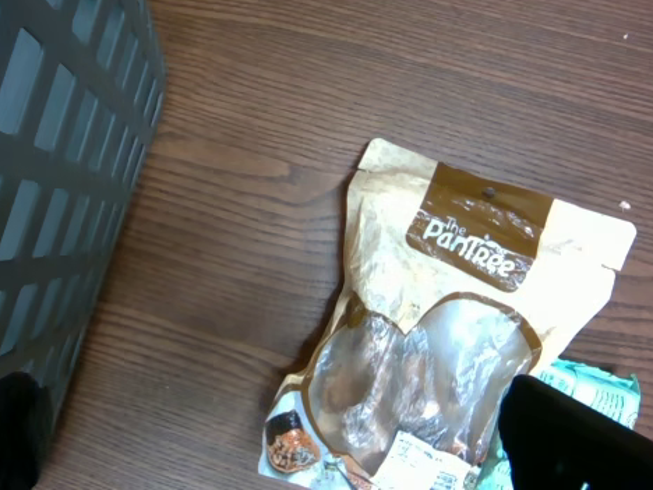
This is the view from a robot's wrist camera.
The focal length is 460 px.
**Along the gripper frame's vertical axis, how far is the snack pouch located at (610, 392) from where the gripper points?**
12.4 centimetres down

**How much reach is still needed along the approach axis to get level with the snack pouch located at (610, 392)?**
12.6 centimetres

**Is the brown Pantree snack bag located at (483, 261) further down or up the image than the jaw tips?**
Up

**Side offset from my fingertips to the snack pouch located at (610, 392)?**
20.6 centimetres to the right

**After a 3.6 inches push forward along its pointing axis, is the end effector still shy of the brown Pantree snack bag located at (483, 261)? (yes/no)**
Yes

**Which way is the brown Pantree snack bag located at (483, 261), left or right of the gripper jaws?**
Right

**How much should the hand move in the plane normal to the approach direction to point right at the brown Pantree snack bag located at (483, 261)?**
13.0 centimetres to the right, then 5.4 centimetres down

